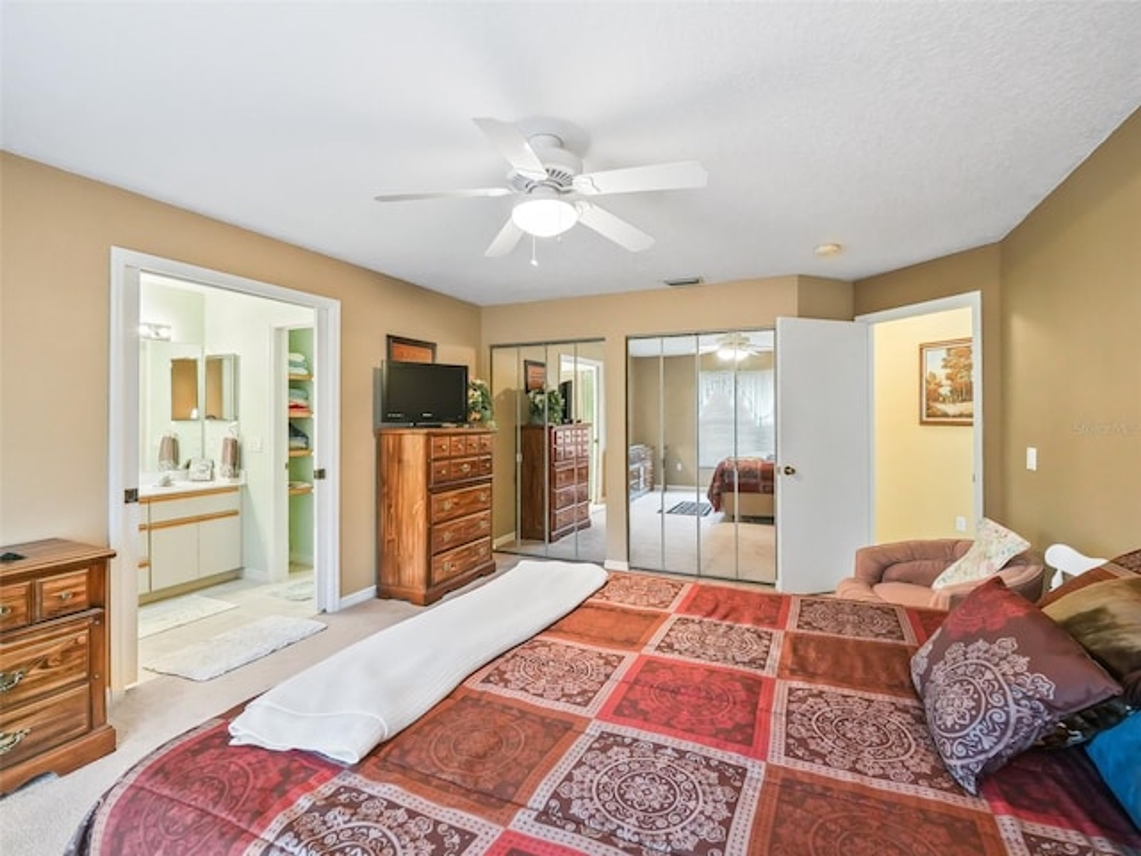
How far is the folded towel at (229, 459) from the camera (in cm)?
457.0
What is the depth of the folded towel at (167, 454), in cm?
455.9
